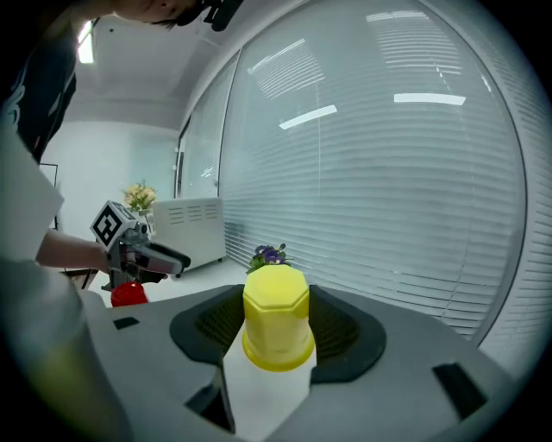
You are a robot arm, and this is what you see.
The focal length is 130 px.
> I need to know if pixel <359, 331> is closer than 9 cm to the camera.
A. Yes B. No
A
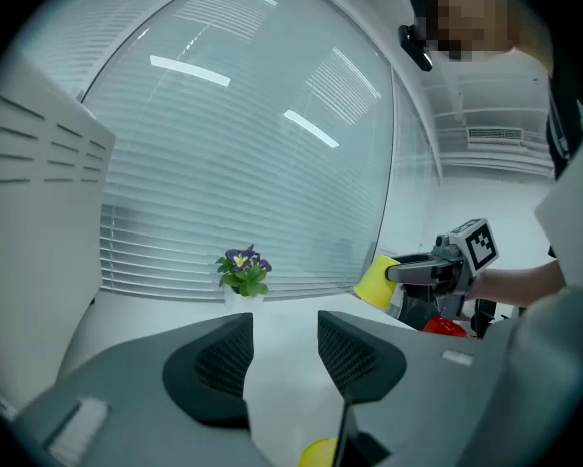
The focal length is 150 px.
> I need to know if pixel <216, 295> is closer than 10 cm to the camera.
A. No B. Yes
A
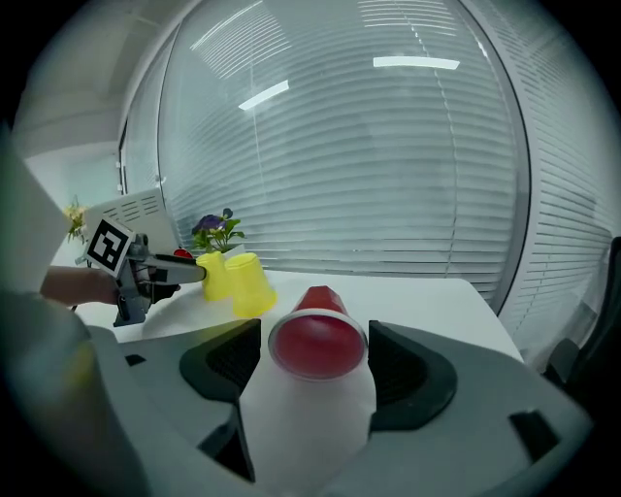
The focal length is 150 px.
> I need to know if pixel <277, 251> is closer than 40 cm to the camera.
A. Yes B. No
A
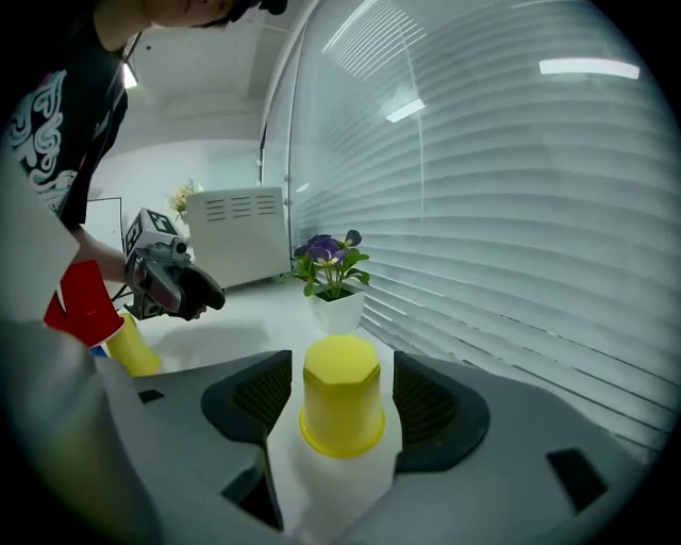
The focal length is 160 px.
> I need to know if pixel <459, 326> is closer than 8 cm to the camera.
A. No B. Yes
A
